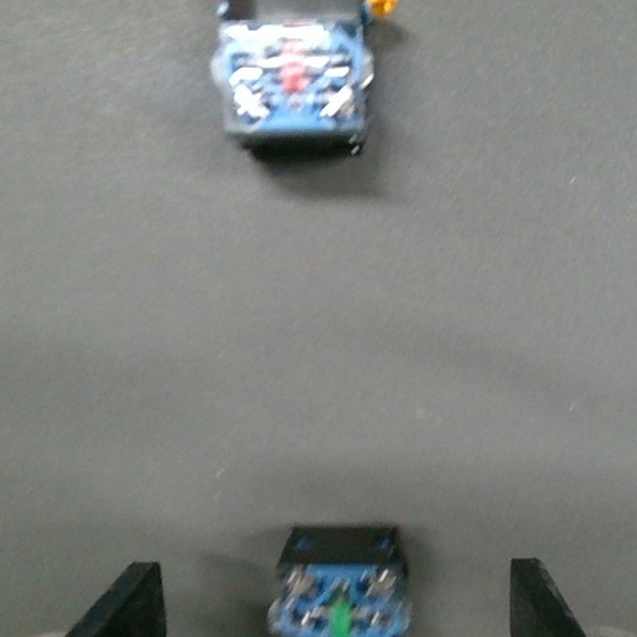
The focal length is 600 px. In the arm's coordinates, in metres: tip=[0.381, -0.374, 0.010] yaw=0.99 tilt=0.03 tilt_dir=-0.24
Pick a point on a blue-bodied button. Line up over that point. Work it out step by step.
Blue-bodied button: at (338, 605)
Going straight down, the gripper lands at: (338, 599)
Error right in the image ≈ 0.000 m
Error up in the image ≈ 0.005 m
Image right, in the arm's axes = (cos(yaw), sin(yaw)) = (cos(0.99), sin(0.99)) = (0.549, 0.836)
Image up, in the arm's axes = (-sin(yaw), cos(yaw)) = (-0.836, 0.549)
Move = error right × image right + error up × image up = 0.000 × (0.549, 0.836) + 0.005 × (-0.836, 0.549) = (-0.004, 0.003) m
Target = tip + move = (0.381, -0.374) + (-0.004, 0.003) = (0.377, -0.371) m
Length of the move = √((-0.004)² + 0.003²) = 0.005 m
Already lined up (within 0.02 m)? 0.005 < 0.02, so yes
